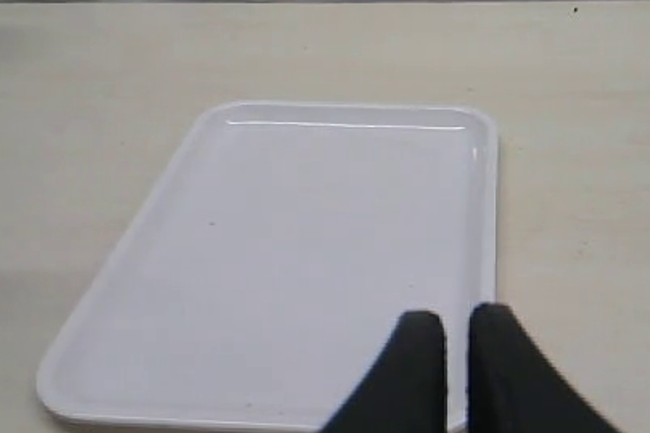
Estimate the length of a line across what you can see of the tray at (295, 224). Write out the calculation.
True span ≈ 20.7 cm
Edge pixels: (106, 262), (495, 276)
Span in the image = sqrt((495 - 106)^2 + (276 - 262)^2) = 389 px
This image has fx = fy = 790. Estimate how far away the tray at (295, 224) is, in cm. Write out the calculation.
Depth = focal length * true span / span in the image = 790 * 20.7 / 389 = 42.0 cm
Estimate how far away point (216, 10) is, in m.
0.745
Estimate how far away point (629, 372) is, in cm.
37.1
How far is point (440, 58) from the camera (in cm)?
65.3
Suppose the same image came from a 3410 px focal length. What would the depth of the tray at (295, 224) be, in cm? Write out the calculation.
Depth = focal length * true span / span in the image = 3410 * 20.7 / 389 = 181.5 cm
